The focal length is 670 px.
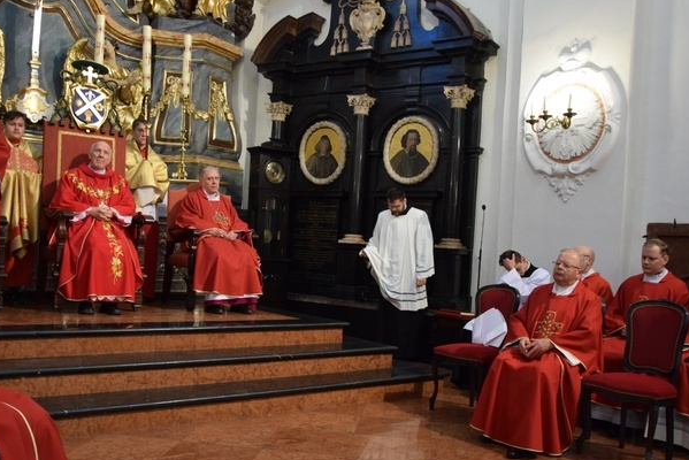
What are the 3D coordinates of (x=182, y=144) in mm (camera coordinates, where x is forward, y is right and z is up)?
(8264, -2007, 1058)

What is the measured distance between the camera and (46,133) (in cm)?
646

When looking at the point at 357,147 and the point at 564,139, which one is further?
the point at 357,147

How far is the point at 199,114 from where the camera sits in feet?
30.5

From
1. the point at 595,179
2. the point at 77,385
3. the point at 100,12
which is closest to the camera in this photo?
the point at 77,385

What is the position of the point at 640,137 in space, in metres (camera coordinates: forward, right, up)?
(7.13, 3.12, 0.97)

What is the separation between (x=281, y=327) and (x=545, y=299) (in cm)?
229

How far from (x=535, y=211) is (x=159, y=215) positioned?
4.40 meters

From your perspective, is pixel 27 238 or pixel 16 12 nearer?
pixel 27 238

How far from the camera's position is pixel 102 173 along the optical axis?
622 centimetres

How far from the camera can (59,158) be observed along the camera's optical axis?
6448 mm

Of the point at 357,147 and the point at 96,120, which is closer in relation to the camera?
the point at 96,120

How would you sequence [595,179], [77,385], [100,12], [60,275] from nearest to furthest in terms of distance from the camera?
[77,385] → [60,275] → [595,179] → [100,12]

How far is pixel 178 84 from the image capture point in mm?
9279

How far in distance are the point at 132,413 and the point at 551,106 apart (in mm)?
5517

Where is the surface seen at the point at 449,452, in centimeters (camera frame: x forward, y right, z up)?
(437, 69, -147)

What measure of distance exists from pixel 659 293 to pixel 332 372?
2.91 metres

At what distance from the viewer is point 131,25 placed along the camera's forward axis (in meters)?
9.11

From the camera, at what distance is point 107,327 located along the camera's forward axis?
16.5 feet

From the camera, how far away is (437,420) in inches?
206

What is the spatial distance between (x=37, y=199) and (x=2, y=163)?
0.86m

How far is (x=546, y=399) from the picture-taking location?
4452mm

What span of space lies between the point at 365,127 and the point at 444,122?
1.15 m
